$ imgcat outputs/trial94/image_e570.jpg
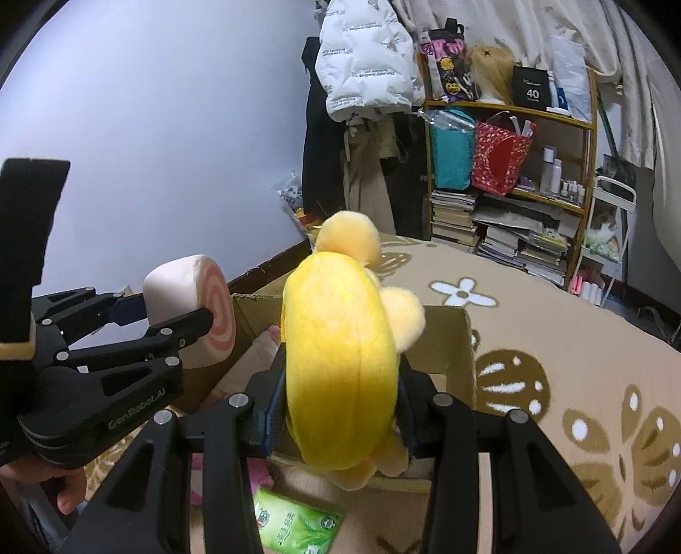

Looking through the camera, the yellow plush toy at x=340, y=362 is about 7.7 cm away.
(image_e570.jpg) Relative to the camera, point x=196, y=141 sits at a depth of 81.8 cm.
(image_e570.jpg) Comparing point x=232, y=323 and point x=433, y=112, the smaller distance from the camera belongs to point x=232, y=323.
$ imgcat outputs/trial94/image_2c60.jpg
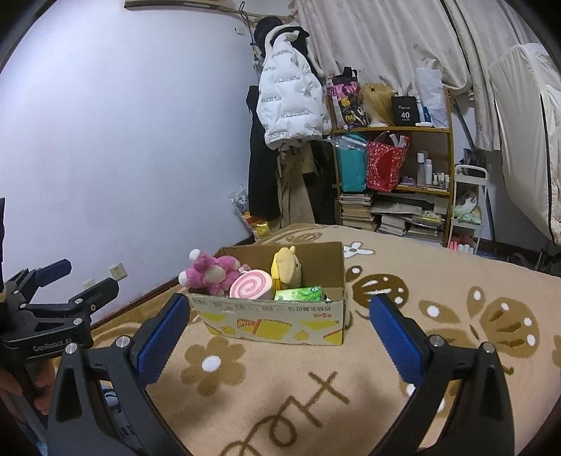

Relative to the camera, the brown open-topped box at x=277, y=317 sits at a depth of 28.3 cm.
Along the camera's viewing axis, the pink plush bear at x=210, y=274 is 31.6 cm out.
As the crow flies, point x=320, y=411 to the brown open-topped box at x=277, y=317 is 14.7 cm.
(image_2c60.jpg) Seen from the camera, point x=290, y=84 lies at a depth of 86.7 cm.
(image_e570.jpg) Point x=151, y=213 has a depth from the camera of 80.6 cm.
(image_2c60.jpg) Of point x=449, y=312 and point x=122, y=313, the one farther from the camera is point x=122, y=313.
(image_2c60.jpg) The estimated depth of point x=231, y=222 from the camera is 141.7 cm.
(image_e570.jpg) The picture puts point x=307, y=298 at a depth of 8.8 cm.
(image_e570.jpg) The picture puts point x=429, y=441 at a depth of 6.2 cm.
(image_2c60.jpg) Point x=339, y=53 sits 97.4 cm from the camera.
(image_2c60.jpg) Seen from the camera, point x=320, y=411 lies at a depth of 20.2 cm.
